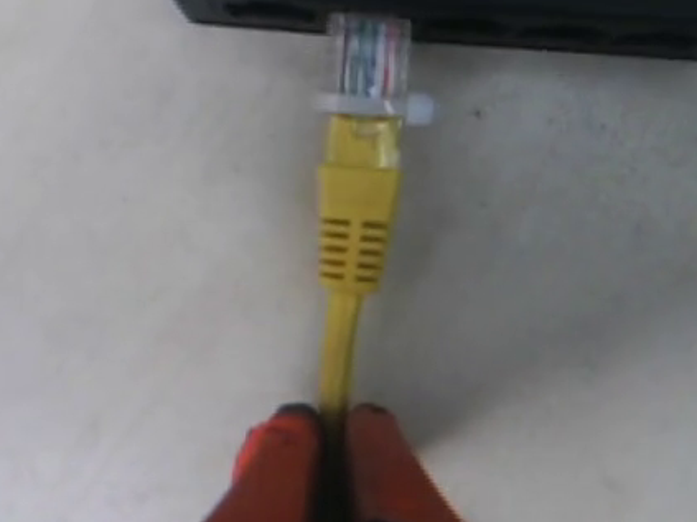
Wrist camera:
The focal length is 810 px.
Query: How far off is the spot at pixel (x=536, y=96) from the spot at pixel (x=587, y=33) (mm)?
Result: 20 mm
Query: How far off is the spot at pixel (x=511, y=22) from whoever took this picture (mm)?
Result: 104 mm
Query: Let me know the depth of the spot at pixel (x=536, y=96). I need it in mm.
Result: 129 mm
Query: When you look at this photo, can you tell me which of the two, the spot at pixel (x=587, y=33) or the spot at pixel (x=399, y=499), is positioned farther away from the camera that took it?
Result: the spot at pixel (x=587, y=33)
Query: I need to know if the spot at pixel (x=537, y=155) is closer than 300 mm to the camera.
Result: yes
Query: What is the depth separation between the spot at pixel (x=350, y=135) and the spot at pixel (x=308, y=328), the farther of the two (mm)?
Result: 24 mm
